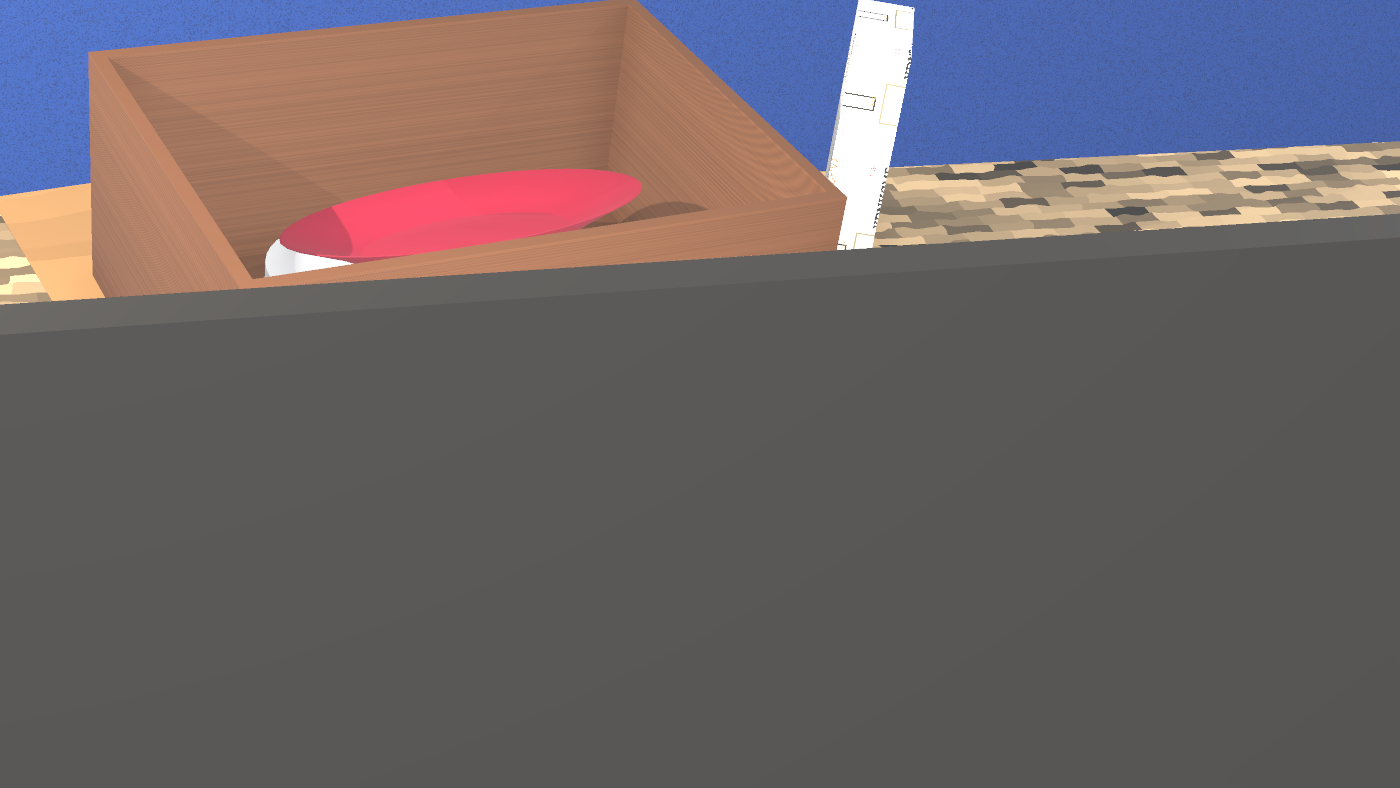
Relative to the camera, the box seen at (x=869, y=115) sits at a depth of 1.61 meters.
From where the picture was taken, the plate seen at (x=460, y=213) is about 1.56 meters away.
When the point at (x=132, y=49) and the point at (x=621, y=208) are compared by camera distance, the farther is the point at (x=621, y=208).
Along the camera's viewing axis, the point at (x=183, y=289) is 1.34 meters out.
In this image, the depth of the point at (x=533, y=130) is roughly 1.64 meters.
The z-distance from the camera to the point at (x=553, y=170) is 1.58 meters.
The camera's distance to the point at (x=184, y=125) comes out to 1.49 meters.
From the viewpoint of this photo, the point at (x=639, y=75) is 1.62 meters away.
